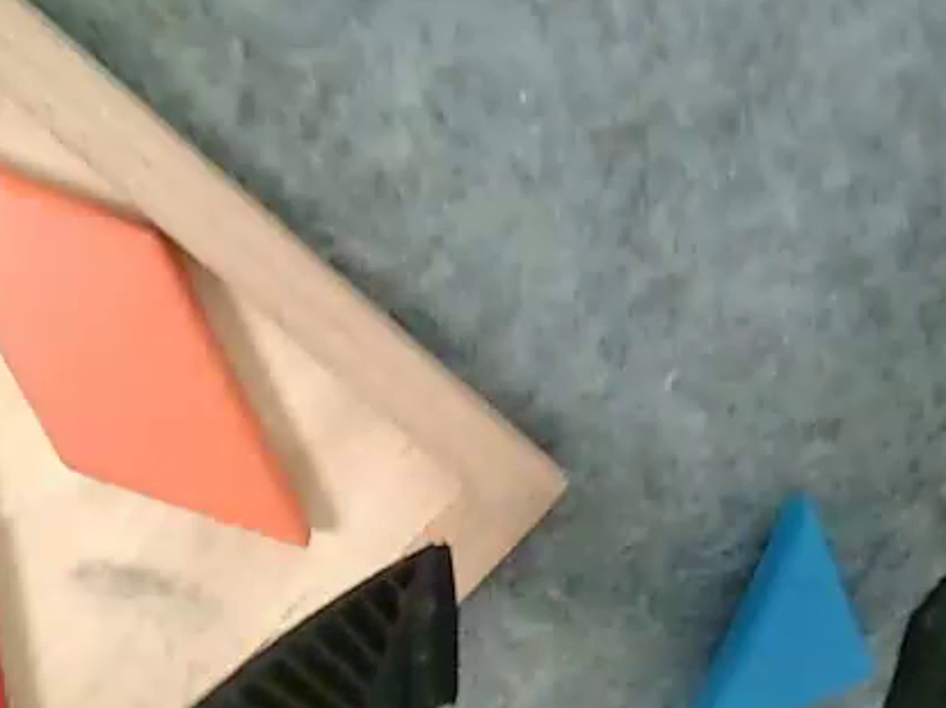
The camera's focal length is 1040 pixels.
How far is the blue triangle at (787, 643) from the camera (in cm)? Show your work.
Physical size ≈ 2.4 cm
Edge pixels: (730, 617), (860, 678)
Size in the image = sqrt((860 - 730)^2 + (678 - 617)^2) = 144 px
Depth = focal length * physical size / size in the image = 1040 * 2.4 / 144 = 17.3 cm
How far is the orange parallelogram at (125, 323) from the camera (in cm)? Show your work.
Physical size ≈ 2.7 cm
Edge pixels: (19, 386), (189, 287)
Size in the image = sqrt((189 - 19)^2 + (386 - 287)^2) = 197 px
Depth = focal length * physical size / size in the image = 1040 * 2.7 / 197 = 14.3 cm
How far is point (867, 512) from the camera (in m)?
0.18
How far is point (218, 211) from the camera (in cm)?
14.5
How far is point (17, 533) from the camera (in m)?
0.15
